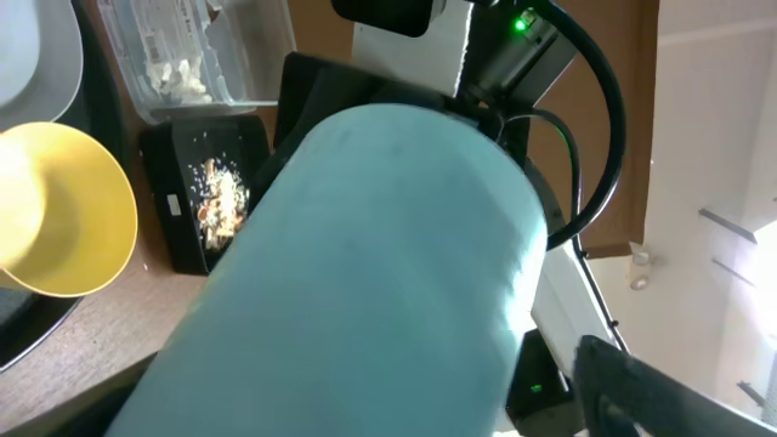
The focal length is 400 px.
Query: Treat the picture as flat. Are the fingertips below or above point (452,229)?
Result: below
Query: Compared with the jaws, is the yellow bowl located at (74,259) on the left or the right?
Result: left
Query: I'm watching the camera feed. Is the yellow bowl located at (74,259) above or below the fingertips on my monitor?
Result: above
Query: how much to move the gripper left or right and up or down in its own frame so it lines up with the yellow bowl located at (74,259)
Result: left by 24.3 cm / down by 8.8 cm
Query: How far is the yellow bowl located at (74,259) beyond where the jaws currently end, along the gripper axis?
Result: 18.6 cm
